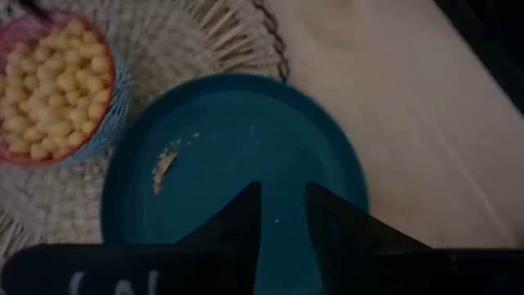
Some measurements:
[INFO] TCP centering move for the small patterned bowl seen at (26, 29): 19 centimetres left, 7 centimetres up
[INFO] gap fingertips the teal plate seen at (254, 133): 12 centimetres
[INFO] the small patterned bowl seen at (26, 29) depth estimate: 20 centimetres
